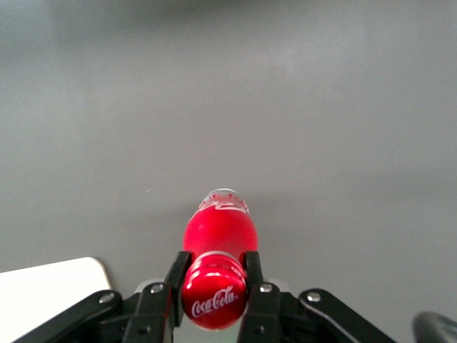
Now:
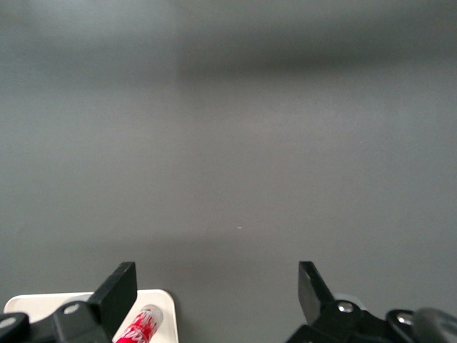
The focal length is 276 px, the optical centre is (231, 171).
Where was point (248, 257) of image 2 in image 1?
[161, 218]
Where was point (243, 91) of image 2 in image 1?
[124, 56]
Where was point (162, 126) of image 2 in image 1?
[56, 103]
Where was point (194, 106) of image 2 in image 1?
[81, 78]
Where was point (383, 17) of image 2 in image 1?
out of view
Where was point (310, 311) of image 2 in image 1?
on the gripper
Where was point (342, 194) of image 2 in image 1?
[237, 147]
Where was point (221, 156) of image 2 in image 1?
[117, 125]
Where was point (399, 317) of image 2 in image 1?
on the gripper
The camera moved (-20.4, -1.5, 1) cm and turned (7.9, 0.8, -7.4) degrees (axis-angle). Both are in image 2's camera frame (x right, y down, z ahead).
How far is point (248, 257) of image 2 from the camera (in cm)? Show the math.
Same point in image 1: (161, 218)
Lens distortion: small
Without the rotation = (161, 218) rotated by (-7.9, -0.8, 7.4) degrees = (146, 248)
Disparity in x = 146 - 248 = -102 px
Pixels from centre = 146 - 231 = -85 px
Depth = (focal length × move right - pixels from centre × move ahead) / disparity = (276 × (-20.4) - (-85) × 1) / (-102) = (-5630.4 - (-85)) / (-102) = -5545.4 / (-102) = 54.4 cm
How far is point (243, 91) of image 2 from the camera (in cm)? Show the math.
Same point in image 1: (124, 56)
Lens distortion: small
Without the rotation = (124, 56) rotated by (-7.9, -0.8, 7.4) degrees = (138, 86)
Disparity in x = 138 - 243 = -105 px
Pixels from centre = 138 - 231 = -93 px
Depth = (focal length × move right - pixels from centre × move ahead) / disparity = (276 × (-20.4) - (-93) × 1) / (-105) = (-5630.4 - (-93)) / (-105) = -5537.4 / (-105) = 52.7 cm
